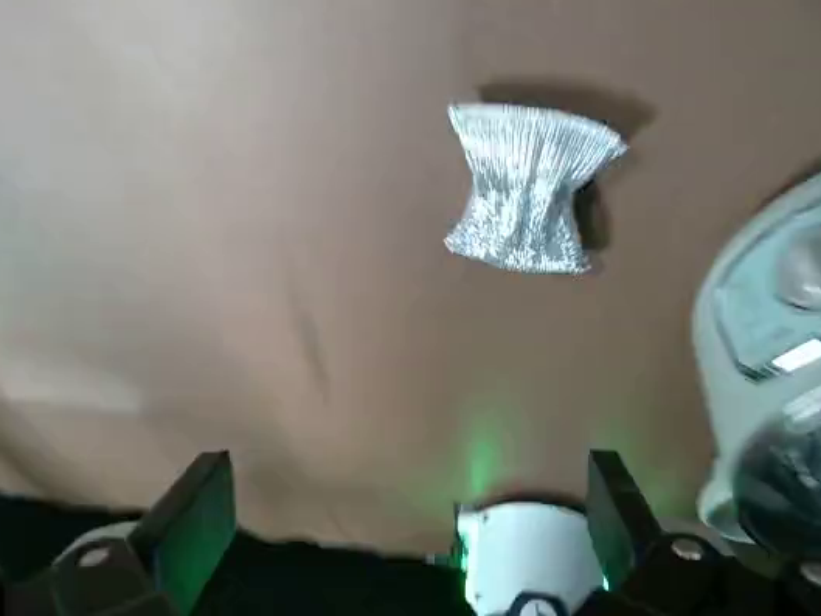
Query: So how far away from us is the silver sponge in this picture, in centimeters? Round it. Answer in a sentence.
Result: The silver sponge sits about 32 centimeters away.
Query: Relative to the claw's center line in the wrist camera, how far up or down is the silver sponge, in centimeters? Round it. Tell me briefly.
Result: Around 8 centimeters up, I think.
Query: If you want to line up with the silver sponge, is it a left or a right move? Tell me briefly.
Result: Right.
